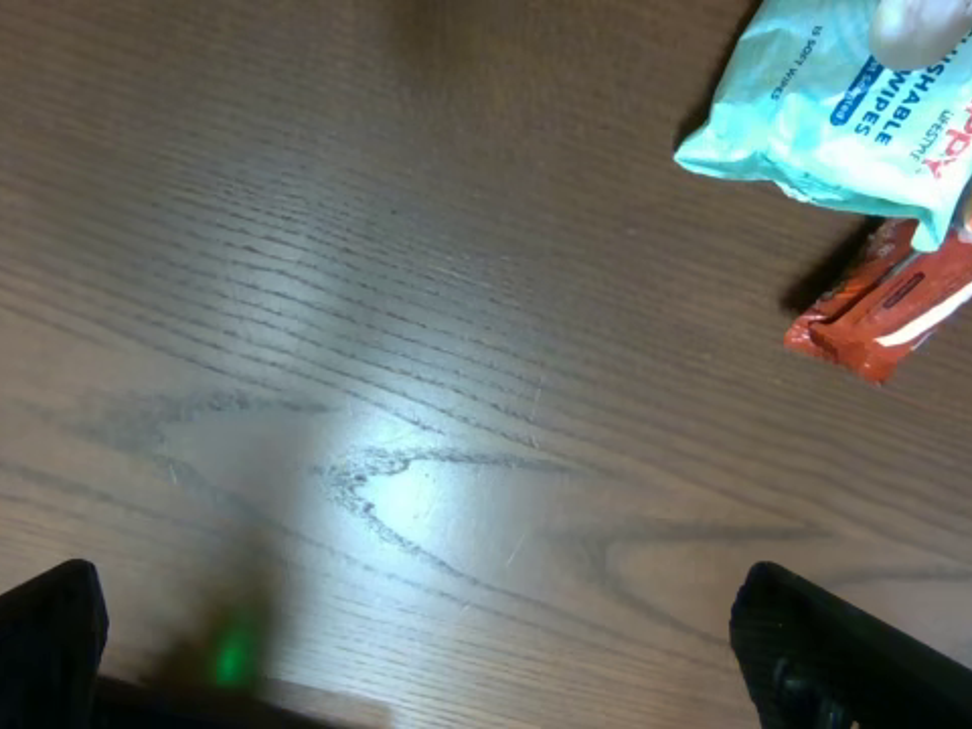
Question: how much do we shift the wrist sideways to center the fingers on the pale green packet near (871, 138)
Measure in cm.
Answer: 12.9 right

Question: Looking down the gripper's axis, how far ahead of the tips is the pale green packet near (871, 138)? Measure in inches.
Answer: 4.8

